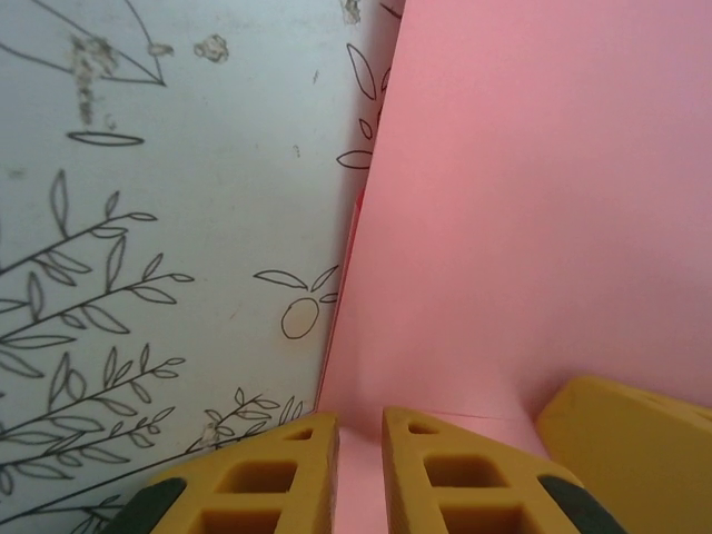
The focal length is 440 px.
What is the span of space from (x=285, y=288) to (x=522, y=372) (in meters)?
0.05

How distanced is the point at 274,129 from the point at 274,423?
5.3cm

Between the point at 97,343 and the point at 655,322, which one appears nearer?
the point at 97,343

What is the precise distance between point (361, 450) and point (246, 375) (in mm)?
33

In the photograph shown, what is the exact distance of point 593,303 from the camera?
0.304 ft

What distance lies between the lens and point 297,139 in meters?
0.07

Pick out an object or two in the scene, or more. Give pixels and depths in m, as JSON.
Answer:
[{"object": "pink paper", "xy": [534, 200], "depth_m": 0.087}]

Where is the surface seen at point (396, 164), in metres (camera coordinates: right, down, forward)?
(0.008, -0.019, 0.082)

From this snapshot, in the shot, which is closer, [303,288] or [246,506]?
[246,506]

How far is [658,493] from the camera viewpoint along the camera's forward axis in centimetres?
7.4

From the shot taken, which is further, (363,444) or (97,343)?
(363,444)

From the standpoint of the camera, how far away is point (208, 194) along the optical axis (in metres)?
0.06

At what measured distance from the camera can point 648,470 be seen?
0.248 feet

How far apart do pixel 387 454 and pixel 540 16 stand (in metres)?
0.09

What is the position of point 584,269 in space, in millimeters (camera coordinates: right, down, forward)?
(49, 1, 91)

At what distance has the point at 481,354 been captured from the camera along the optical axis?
0.09 meters

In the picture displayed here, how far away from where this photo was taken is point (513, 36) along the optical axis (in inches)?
3.16

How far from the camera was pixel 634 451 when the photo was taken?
78 millimetres
